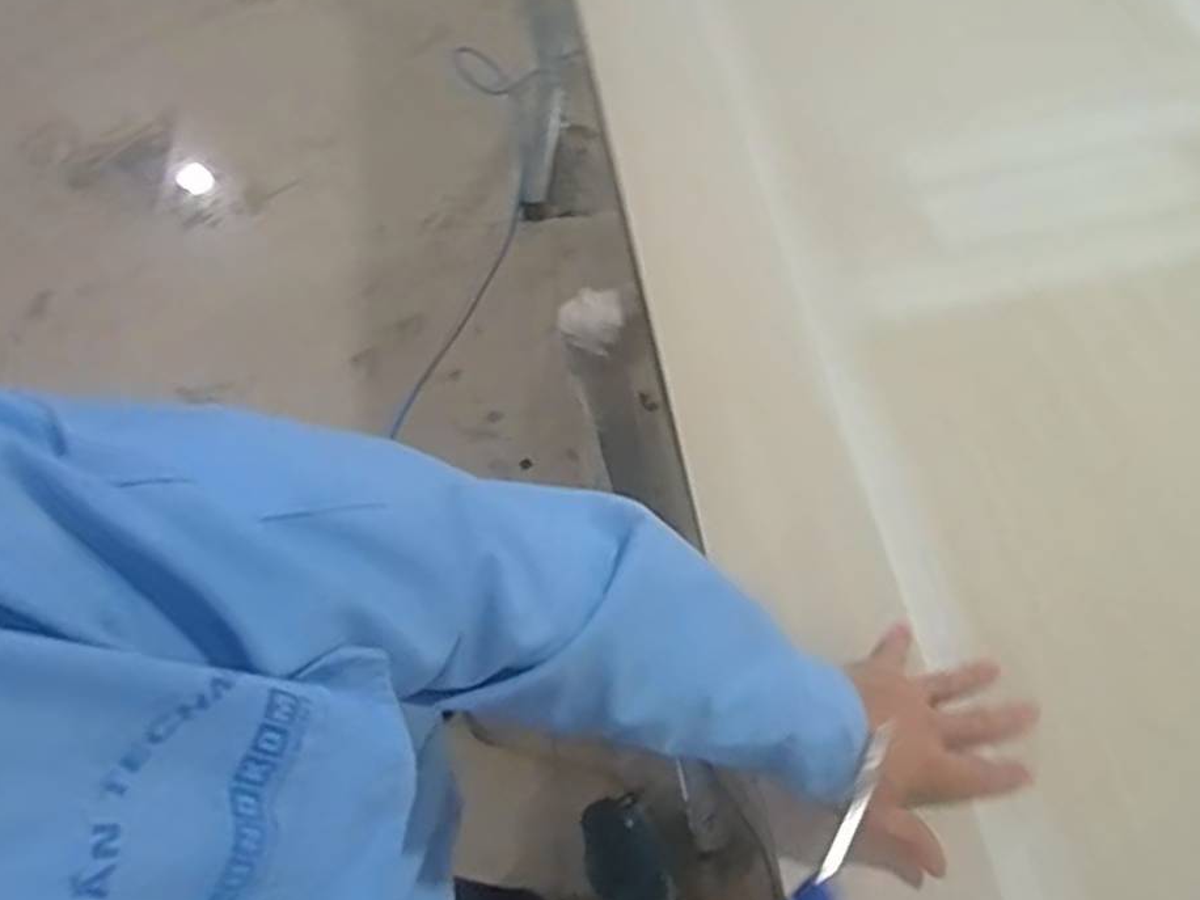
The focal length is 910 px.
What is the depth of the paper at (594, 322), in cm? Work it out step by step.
Endpoints: (555, 322), (625, 322)
True size ~ 6.7 cm
Size in pixels = 625 - 555 = 70 px
Depth = focal length * true size / size in pixels = 910 * 6.7 / 70 = 87.1 cm
